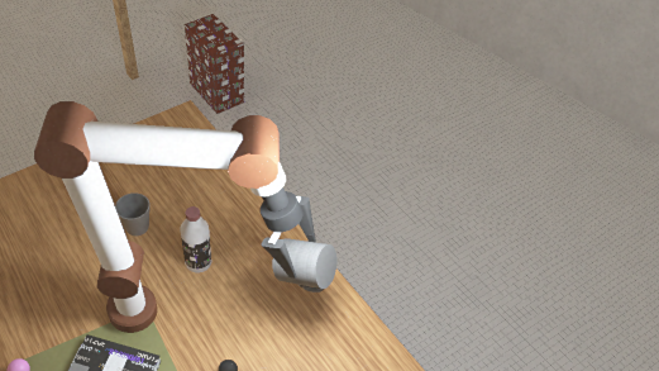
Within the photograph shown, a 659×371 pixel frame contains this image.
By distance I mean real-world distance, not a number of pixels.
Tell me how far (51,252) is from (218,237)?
1.271 ft

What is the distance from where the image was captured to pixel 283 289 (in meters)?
1.40

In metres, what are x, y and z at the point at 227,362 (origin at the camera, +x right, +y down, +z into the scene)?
(-0.201, 0.349, 1.221)

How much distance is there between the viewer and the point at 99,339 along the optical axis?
1239 mm

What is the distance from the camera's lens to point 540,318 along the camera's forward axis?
224.8 centimetres

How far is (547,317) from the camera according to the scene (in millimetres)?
2254

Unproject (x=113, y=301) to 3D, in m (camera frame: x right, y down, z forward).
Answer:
(-0.455, 0.244, 1.286)

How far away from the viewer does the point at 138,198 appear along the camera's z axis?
144.3 centimetres

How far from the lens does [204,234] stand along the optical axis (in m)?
1.32

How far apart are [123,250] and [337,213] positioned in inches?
55.36

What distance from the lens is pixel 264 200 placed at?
3.531 ft

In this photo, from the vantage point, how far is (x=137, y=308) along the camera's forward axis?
1.26 m

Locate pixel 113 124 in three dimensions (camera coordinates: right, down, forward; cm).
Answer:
(-32.8, -9.3, 94.1)

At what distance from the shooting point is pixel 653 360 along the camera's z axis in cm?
218.6

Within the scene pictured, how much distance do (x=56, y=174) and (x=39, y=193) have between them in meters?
0.66
